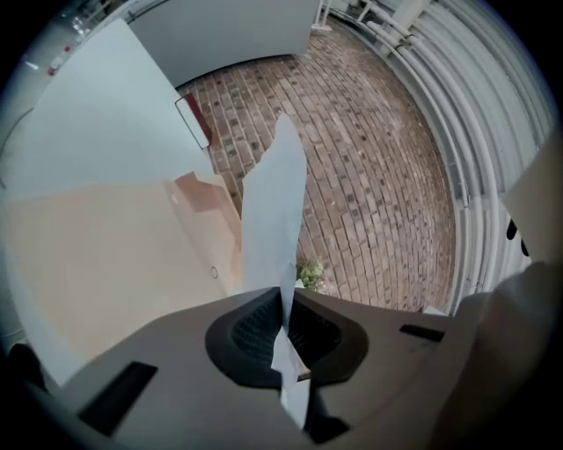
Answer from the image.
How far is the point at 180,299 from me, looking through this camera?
I'd estimate 18.6 centimetres.
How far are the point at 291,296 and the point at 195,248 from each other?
Roughly 29.4 centimetres in a straight line.
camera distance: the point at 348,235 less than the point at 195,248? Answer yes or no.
no
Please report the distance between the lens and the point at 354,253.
Close to 71.4 centimetres.
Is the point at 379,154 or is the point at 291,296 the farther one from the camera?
The point at 379,154 is further.
